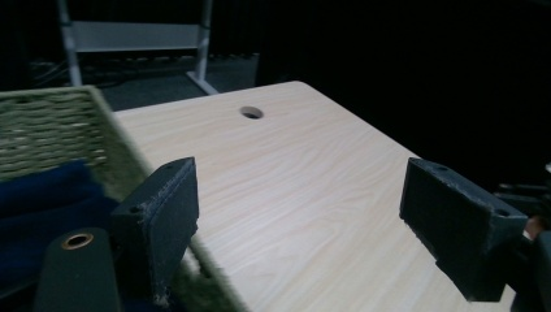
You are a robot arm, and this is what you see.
**Question:** At what distance from the camera does the blue cloth at (44, 195) appear (cm)?
**Answer:** 16.4 cm

**Question:** At what distance from the camera does the surface at (267, 220) appear (cm)?
**Answer:** 37.4 cm

**Question:** At what distance from the camera does the surface at (113, 125) appear (cm)?
**Answer:** 26.1 cm

**Question:** At what distance from the camera does the surface at (79, 117) appear (cm)?
**Answer:** 30.7 cm

**Question:** At what distance from the camera does the surface at (100, 81) appear (cm)?
**Answer:** 174.2 cm

**Question:** At what distance from the camera does the surface at (170, 139) appear (cm)?
**Answer:** 44.8 cm

